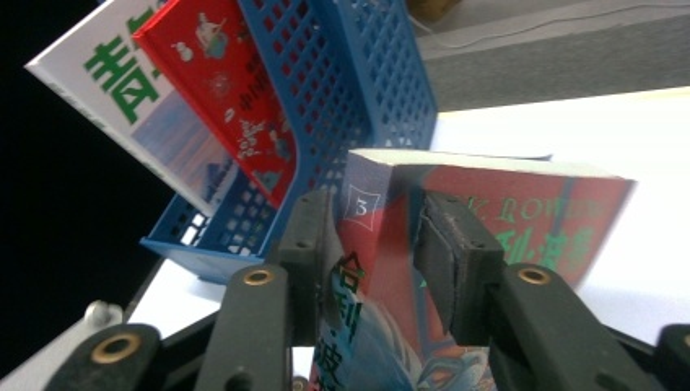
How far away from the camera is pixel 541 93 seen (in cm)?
122.2

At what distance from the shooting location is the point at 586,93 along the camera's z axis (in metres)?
1.148

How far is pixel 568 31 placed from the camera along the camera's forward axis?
1339 millimetres

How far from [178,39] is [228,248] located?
0.205 meters

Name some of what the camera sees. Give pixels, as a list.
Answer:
- book [521,212]

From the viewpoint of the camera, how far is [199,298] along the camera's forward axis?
1.364 feet

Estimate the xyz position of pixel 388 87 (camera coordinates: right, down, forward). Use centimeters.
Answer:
(3.8, -9.4, 30.5)

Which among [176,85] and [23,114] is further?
[23,114]

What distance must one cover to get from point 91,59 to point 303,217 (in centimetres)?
27.0

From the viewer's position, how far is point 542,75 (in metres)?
1.264

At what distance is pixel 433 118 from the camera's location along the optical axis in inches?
16.34

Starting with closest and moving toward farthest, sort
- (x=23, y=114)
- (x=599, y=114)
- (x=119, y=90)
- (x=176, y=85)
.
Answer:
1. (x=176, y=85)
2. (x=119, y=90)
3. (x=599, y=114)
4. (x=23, y=114)

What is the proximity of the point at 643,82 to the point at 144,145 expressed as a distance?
1.387 metres

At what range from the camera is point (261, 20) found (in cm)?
28.8

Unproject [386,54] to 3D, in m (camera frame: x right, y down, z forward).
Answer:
(0.036, -0.121, 0.303)

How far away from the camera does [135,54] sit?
287 millimetres

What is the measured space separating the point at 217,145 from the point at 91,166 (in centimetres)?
71.3

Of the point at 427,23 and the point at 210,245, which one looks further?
the point at 427,23
